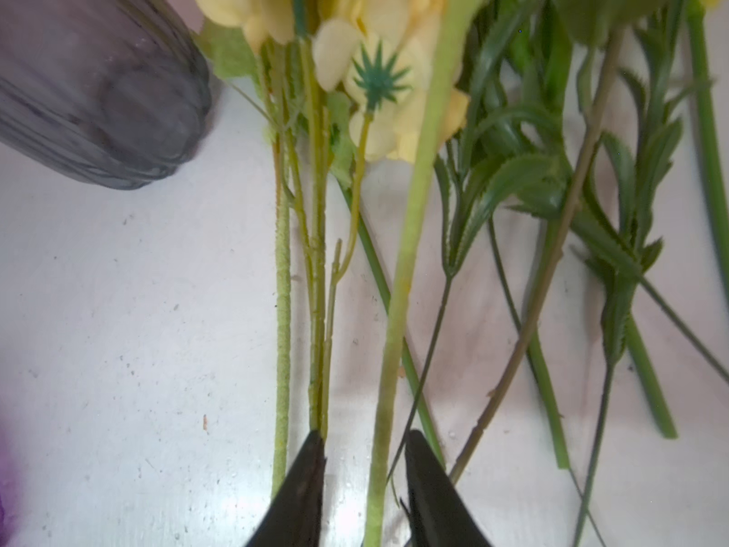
### Is the stem at [704, 120] still farther away than 6 centimetres along the line the tool tip is pointing? Answer yes or no.
yes

### L/R offset to the stem at [704, 120] from the tips? In cm, please.
15.0 centimetres right

### in the cam frame, jaws up or down toward the stem at [704, 120]
up

